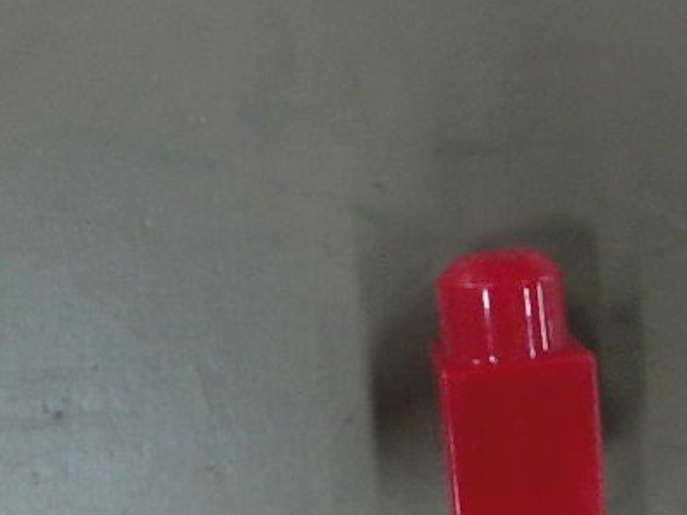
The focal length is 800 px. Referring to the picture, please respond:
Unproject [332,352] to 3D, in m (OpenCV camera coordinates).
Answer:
(-0.003, 0.022, 0.186)

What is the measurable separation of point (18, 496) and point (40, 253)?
59 millimetres

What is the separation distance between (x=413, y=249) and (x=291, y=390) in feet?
0.14

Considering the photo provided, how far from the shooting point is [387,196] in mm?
182

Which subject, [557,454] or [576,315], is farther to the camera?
[576,315]

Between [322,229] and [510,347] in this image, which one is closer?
[510,347]

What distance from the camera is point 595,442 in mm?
154

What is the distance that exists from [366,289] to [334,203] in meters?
0.02

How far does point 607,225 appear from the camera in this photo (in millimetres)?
181

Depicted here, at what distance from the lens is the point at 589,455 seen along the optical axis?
0.506 feet

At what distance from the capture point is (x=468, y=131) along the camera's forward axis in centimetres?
18.0

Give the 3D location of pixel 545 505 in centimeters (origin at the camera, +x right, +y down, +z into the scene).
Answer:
(4.0, 5.0, 15.5)

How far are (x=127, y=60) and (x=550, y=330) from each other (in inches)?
4.23

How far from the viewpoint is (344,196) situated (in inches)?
7.18

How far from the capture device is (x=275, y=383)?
0.614ft

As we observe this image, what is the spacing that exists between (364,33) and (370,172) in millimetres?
30

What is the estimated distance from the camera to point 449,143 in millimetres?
180

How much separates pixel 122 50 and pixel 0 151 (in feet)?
0.12

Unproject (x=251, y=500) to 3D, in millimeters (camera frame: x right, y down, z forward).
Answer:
(-22, 58, 190)

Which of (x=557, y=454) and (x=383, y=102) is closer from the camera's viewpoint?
(x=557, y=454)

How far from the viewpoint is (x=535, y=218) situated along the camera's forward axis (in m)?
0.18
